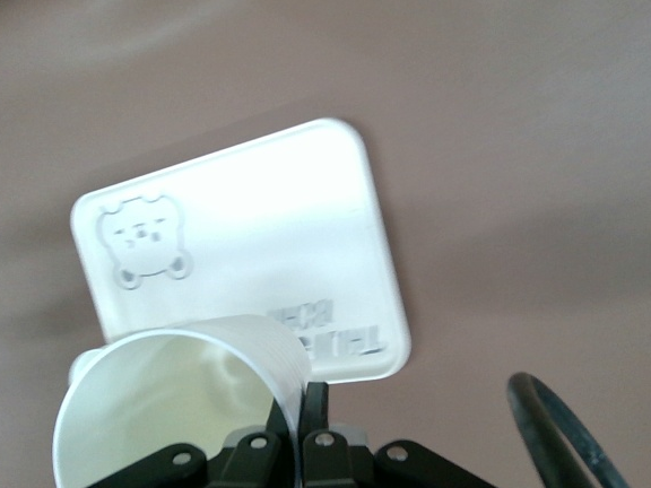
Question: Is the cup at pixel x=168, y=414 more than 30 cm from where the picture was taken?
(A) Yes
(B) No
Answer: B

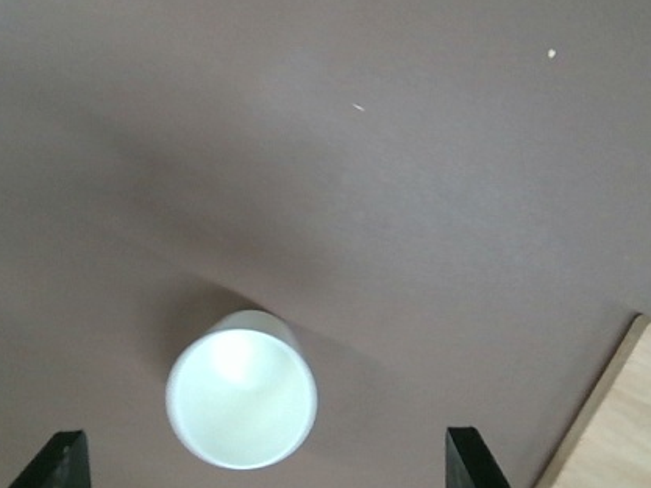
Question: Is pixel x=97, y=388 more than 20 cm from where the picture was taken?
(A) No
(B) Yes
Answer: B

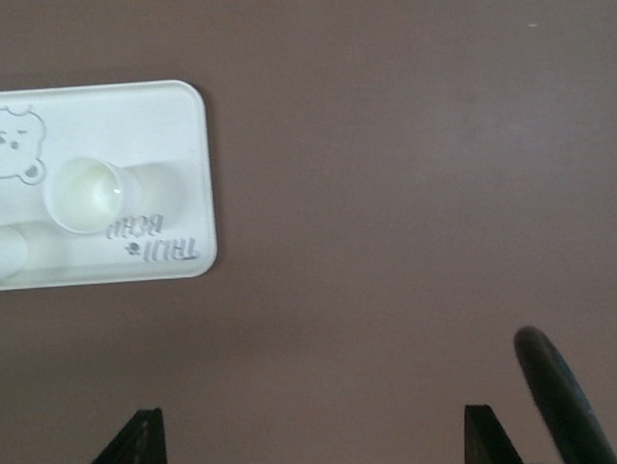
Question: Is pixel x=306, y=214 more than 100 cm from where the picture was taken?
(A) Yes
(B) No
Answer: B

